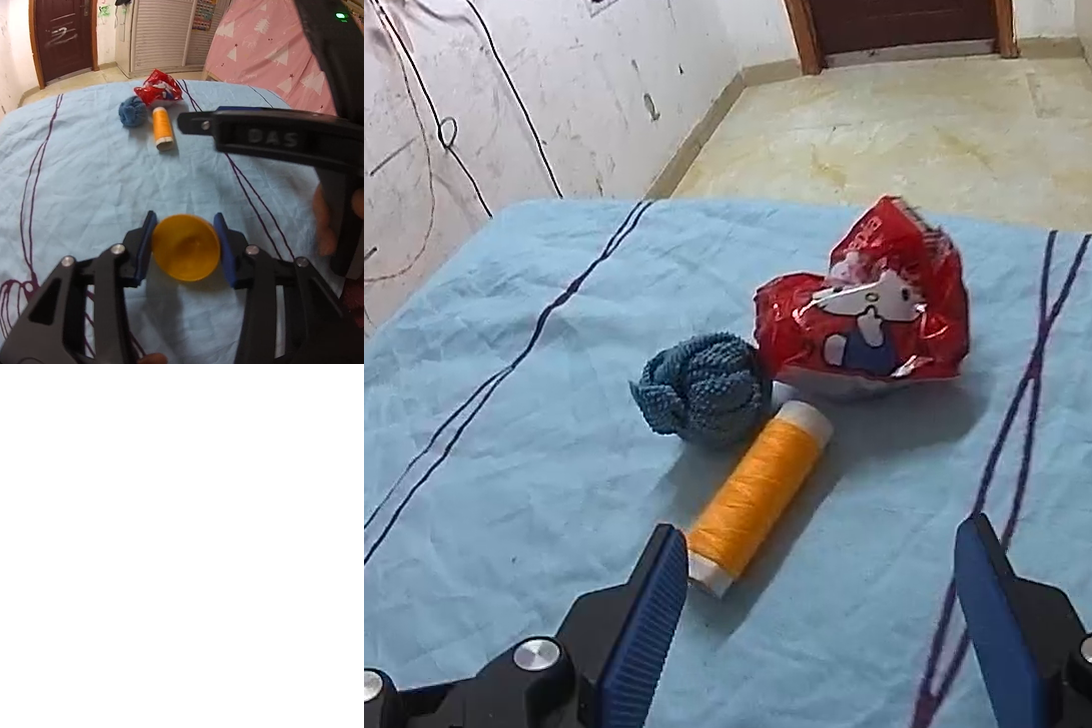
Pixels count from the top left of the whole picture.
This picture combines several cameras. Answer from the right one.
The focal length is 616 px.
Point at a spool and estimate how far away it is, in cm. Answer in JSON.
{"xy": [758, 490], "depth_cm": 15.7}
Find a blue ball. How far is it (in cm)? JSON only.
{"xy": [703, 390], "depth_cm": 17.1}
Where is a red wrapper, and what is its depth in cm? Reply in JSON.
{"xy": [864, 318], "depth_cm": 17.0}
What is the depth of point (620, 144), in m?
1.647
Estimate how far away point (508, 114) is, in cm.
118.5
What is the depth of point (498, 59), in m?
1.122
